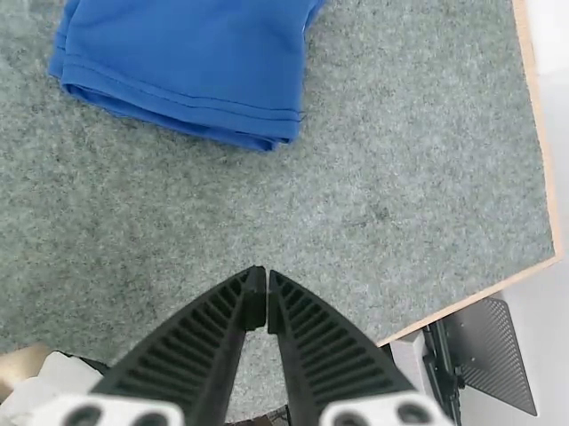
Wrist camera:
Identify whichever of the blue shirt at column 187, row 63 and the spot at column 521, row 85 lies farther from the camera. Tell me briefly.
The spot at column 521, row 85 is further away.
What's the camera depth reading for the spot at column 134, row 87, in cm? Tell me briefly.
Approximately 23.0 centimeters.
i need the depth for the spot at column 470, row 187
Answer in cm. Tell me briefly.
36.0 centimeters.
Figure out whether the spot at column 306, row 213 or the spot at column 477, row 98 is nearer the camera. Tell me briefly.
That's the spot at column 306, row 213.
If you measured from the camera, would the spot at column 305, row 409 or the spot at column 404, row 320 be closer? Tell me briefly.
the spot at column 305, row 409
